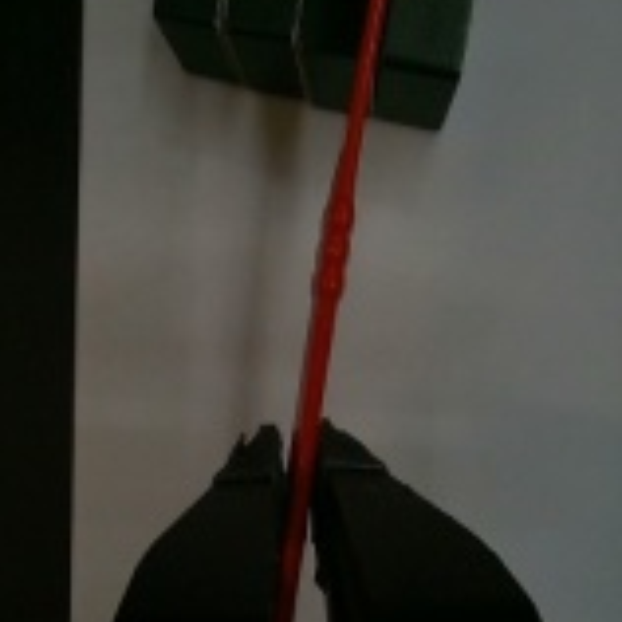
between the point at (198, 533) and the roll at (324, 9) which is further from camera
I think the roll at (324, 9).
How far do you reckon the roll at (324, 9) is from the point at (198, 533)?
Around 107 millimetres, point to point.
Find the distance between the point at (375, 328) and the camera.
It's roughly 197 millimetres from the lens.
